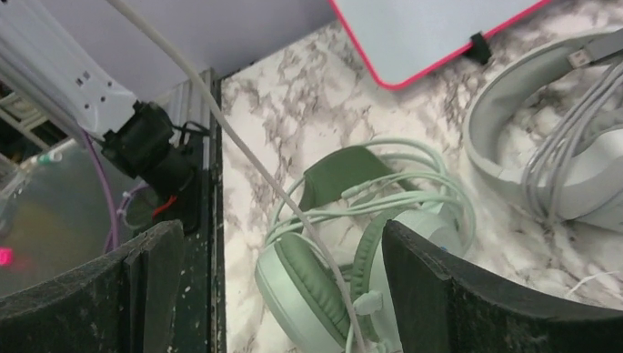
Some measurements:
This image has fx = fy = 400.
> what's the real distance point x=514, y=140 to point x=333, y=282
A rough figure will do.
About 0.23m
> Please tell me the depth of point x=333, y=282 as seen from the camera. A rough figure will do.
About 0.29m
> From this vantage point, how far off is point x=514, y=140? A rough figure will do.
About 0.39m
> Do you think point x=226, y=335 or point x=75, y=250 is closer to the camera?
Point x=226, y=335
